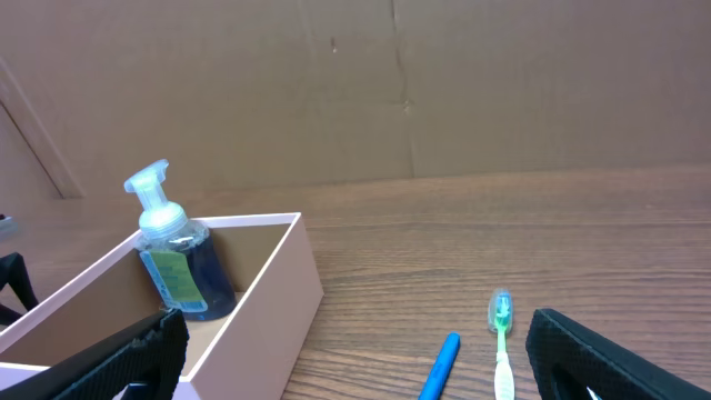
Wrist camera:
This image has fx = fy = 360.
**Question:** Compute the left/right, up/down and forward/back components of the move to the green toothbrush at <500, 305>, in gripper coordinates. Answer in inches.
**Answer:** right by 5.0 inches; down by 5.6 inches; forward by 6.9 inches

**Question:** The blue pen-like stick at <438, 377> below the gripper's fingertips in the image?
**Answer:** yes

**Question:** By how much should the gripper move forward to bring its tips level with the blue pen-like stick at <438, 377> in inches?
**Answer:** 4.6 inches

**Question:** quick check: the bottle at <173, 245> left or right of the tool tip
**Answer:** left

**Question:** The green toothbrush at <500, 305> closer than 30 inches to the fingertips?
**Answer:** yes

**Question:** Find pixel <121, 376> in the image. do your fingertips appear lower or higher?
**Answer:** higher

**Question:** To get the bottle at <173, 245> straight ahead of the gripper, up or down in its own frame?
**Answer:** down

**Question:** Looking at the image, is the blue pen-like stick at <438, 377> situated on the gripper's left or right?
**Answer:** right

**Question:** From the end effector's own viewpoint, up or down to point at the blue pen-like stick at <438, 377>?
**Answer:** down

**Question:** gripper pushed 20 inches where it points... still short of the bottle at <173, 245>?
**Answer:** no

